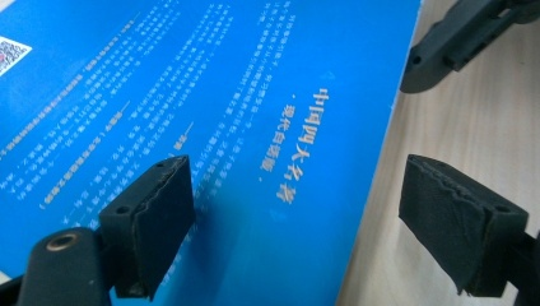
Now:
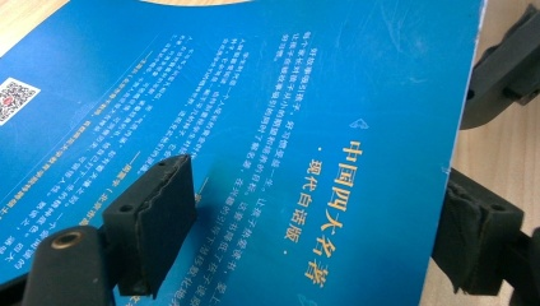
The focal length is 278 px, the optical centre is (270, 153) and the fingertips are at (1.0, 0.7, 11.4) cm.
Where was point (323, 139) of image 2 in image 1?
[296, 88]
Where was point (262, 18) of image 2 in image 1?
out of view
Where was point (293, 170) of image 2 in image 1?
[270, 113]
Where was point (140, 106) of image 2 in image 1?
[129, 62]
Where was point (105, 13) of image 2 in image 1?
out of view
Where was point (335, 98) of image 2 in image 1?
[307, 57]
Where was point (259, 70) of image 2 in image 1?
[242, 33]
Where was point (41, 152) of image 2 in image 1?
[36, 103]
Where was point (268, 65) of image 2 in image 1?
[251, 28]
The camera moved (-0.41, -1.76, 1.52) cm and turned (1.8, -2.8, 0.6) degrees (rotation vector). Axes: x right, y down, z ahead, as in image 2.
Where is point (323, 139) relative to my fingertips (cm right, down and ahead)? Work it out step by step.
Same point in image 1: (296, 88)
Lens distortion: small
With the camera's turn undone = (296, 88) rotated by (-1.8, 2.8, -0.6) degrees = (309, 96)
Disparity in y = 96 - 139 = -43 px
Pixels from centre = 96 - 153 = -57 px
Depth = (focal length * move down - pixels from centre * move ahead) / disparity = (278 * (-1.76) - (-57) * 1.52) / (-43) = (-489.28 - (-86.64)) / (-43) = -402.64 / (-43) = 9.4 cm
Right of the camera = (x - centre x) * depth / focal length = (323 - 270) * 9.4 / 278 = 1.8 cm
Down from the camera = (y - centre y) * depth / focal length = (139 - 153) * 9.4 / 278 = -0.5 cm
Offset = (right, down, depth) - fingertips = (1.8, -0.5, 9.4) - (1.0, 0.7, 11.4) = (0.8, -1.2, -2.0) cm
Is that point where the fingertips would close? maybe
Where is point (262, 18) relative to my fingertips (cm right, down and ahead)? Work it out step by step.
Same point in image 1: out of view, so can't triangulate
Depth ~ 15.5 cm
Right of the camera = (x - centre x) * depth / focal length = (262 - 270) * 15.5 / 278 = -0.4 cm
Down from the camera = (y - centre y) * depth / focal length = (18 - 153) * 15.5 / 278 = -7.5 cm
Offset = (right, down, depth) - fingertips = (-0.4, -7.5, 15.5) - (1.0, 0.7, 11.4) = (-1.4, -8.2, 4.1) cm
Is that point where the fingertips would close? no
